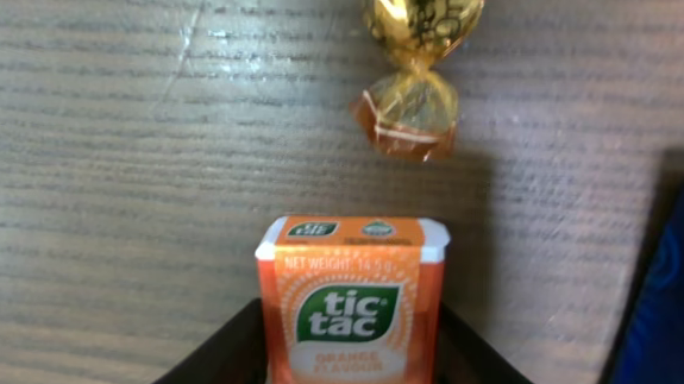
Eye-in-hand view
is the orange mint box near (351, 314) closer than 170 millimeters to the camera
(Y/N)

Y

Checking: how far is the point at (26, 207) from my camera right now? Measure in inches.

Looks like 3.7 inches.

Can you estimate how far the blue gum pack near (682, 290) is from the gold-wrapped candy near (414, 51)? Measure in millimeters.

Around 71 millimeters.

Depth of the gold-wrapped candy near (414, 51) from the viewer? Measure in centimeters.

The camera is 6.9 centimeters from the gold-wrapped candy near (414, 51).

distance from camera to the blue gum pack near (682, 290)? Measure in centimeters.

Maybe 7.7 centimeters.

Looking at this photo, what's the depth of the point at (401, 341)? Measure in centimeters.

It's 8.0 centimeters away.

